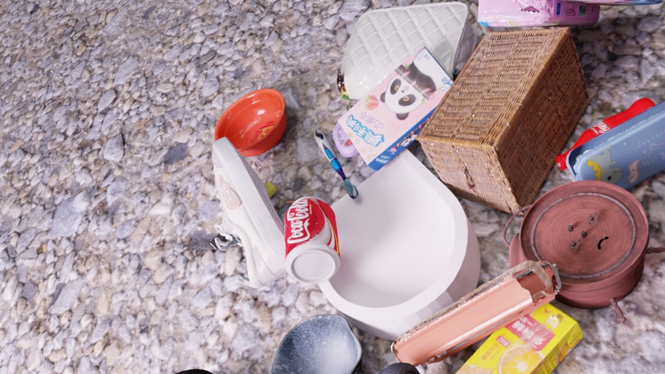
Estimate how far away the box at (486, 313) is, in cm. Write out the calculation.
Endpoints: (397, 360), (557, 269)
True size ≈ 17.9 cm
Size in the image = √((557 − 397)² + (360 − 269)²) = 184 px
Focal length ≈ 600 px
Depth = focal length × true size ÷ size in the image = 600 × 17.9 ÷ 184 = 58.4 cm
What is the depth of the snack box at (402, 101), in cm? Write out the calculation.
Endpoints: (355, 148), (443, 68)
True size ≈ 15.7 cm
Size in the image = √((443 − 355)² + (148 − 68)²) = 119 px
Depth = focal length × true size ÷ size in the image = 600 × 15.7 ÷ 119 = 79.2 cm
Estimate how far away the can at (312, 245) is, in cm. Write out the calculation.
Endpoints: (310, 196), (313, 283)
True size ≈ 10.4 cm
Size in the image = √((313 − 310)² + (283 − 196)²) = 87 px
Depth = focal length × true size ÷ size in the image = 600 × 10.4 ÷ 87 = 71.7 cm
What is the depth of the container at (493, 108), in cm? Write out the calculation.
Endpoints: (560, 26), (458, 195)
True size ≈ 23.1 cm
Size in the image = √((560 − 458)² + (195 − 26)²) = 197 px
Depth = focal length × true size ÷ size in the image = 600 × 23.1 ÷ 197 = 70.4 cm
